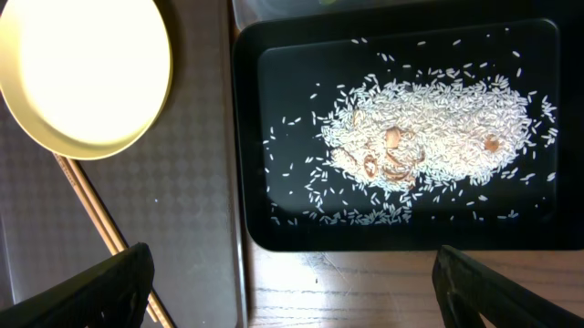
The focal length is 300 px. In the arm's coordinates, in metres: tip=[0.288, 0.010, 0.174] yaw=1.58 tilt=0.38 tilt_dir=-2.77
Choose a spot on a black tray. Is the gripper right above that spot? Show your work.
Black tray: pixel (293, 53)
Going straight down, the gripper lands at: (317, 185)
Error right in the picture ≈ -0.023 m
Error up in the picture ≈ 0.120 m
Picture right, in the arm's axes = (cos(yaw), sin(yaw)) = (cos(1.58), sin(1.58)) = (-0.009, 1.000)
Picture up, in the arm's axes = (-sin(yaw), cos(yaw)) = (-1.000, -0.009)
Move = error right × picture right + error up × picture up = -0.023 × (-0.009, 1.000) + 0.120 × (-1.000, -0.009) = (-0.120, -0.024) m
Goal = tip + move = (0.288, 0.010) + (-0.120, -0.024) = (0.168, -0.014) m
Length of the move = √((-0.120)² + (-0.024)²) = 0.122 m
Lined up (within 0.02 m)? 0.122 ≥ 0.02, so no
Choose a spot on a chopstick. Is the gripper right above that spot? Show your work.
Chopstick: pixel (108, 231)
Going straight down, the gripper lands at: (317, 185)
Error right in the picture ≈ -0.223 m
Error up in the picture ≈ -0.056 m
Picture right, in the arm's axes = (cos(yaw), sin(yaw)) = (cos(1.58), sin(1.58)) = (-0.009, 1.000)
Picture up, in the arm's axes = (-sin(yaw), cos(yaw)) = (-1.000, -0.009)
Move = error right × picture right + error up × picture up = -0.223 × (-0.009, 1.000) + (-0.056) × (-1.000, -0.009) = (0.058, -0.222) m
Goal = tip + move = (0.288, 0.010) + (0.058, -0.222) = (0.346, -0.212) m
Length of the move = √(0.058² + (-0.222)²) = 0.229 m
Lined up (within 0.02 m)? 0.229 ≥ 0.02, so no
